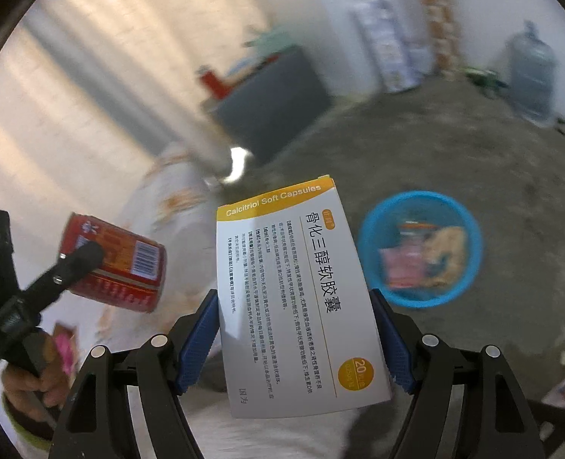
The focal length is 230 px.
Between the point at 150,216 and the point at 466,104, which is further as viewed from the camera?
the point at 466,104

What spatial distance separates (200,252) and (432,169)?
0.731 meters

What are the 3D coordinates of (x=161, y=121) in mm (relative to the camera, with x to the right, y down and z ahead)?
(-568, -499, 892)

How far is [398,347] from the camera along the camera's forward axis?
0.221 feet

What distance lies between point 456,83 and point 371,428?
1.455 metres

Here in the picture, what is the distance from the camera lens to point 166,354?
0.214 feet

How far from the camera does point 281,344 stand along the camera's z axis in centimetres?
8.4

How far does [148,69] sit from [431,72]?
1.419 m

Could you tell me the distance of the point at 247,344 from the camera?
0.286 ft

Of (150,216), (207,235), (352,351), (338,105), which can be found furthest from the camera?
(338,105)

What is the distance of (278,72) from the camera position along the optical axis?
2.861 feet

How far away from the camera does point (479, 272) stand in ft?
1.376

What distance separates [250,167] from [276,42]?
0.664m

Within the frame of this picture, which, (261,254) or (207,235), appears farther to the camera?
(207,235)

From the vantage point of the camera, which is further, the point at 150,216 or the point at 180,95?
the point at 180,95

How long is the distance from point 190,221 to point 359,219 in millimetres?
525

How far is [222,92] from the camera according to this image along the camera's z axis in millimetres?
862

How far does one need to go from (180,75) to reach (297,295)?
1233 mm

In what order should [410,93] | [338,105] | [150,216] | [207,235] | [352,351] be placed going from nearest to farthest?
[352,351]
[207,235]
[150,216]
[410,93]
[338,105]

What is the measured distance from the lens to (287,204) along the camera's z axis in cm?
11.0

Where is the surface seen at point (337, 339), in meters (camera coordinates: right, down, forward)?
(0.021, 0.042, 0.080)

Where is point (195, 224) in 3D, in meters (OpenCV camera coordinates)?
(-0.127, -0.008, 0.323)

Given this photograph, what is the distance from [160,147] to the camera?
980 mm
